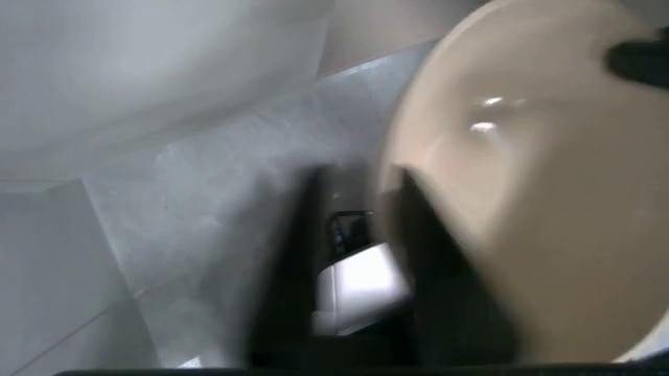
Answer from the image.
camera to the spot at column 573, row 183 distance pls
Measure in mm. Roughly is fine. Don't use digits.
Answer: One hundred forty-seven millimetres.
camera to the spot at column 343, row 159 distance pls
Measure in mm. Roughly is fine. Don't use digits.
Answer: Six hundred sixty-one millimetres.
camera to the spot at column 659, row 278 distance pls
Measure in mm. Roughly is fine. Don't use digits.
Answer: One hundred twenty-six millimetres.
